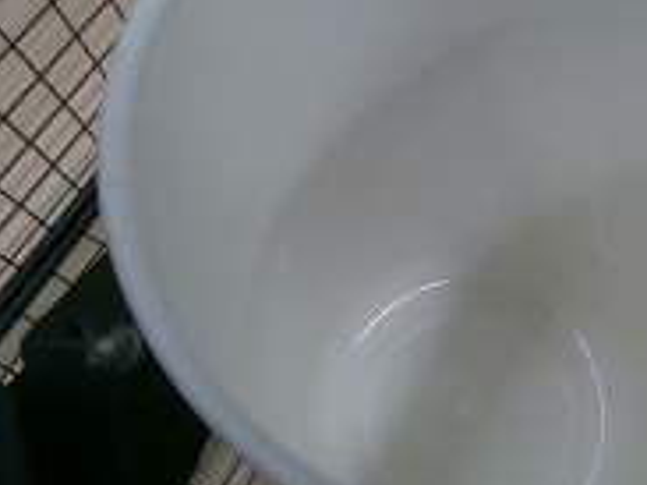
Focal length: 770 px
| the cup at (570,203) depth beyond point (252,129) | 2.7cm |
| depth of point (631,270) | 9.7cm |
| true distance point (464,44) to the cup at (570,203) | 3.0cm |
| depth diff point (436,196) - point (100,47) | -14.5cm |
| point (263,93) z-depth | 7.2cm |
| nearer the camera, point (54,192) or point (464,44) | point (464,44) |
